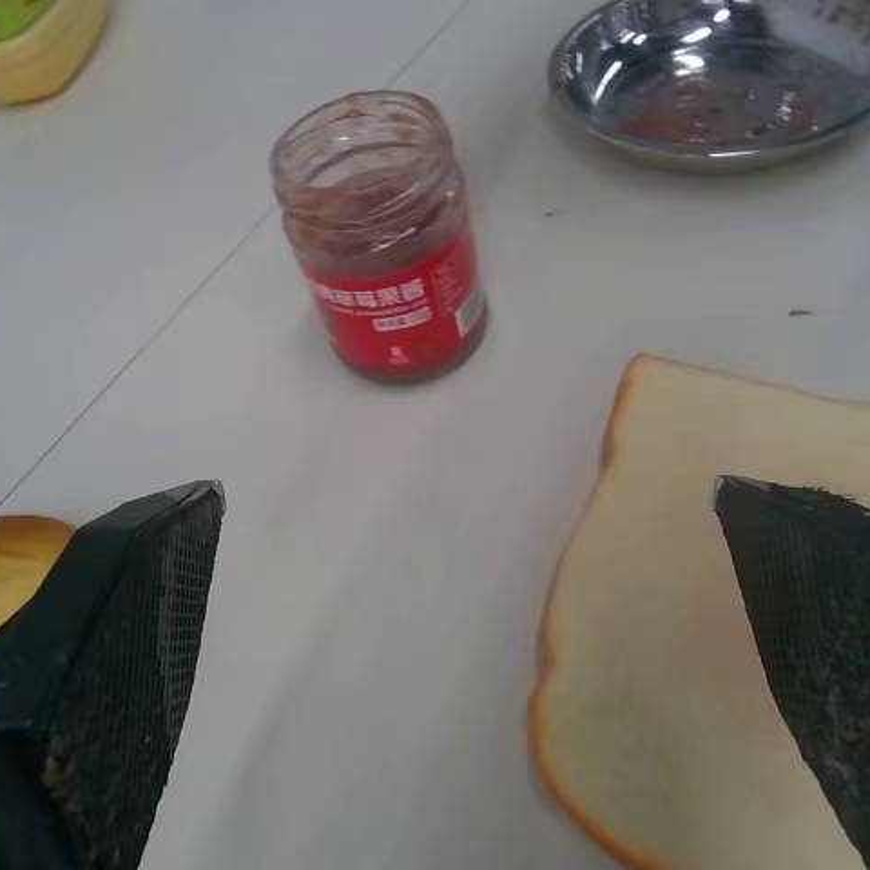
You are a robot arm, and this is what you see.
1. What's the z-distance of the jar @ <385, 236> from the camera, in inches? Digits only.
8
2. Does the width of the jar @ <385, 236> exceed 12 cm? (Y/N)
N
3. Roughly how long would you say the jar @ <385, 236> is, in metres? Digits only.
0.09
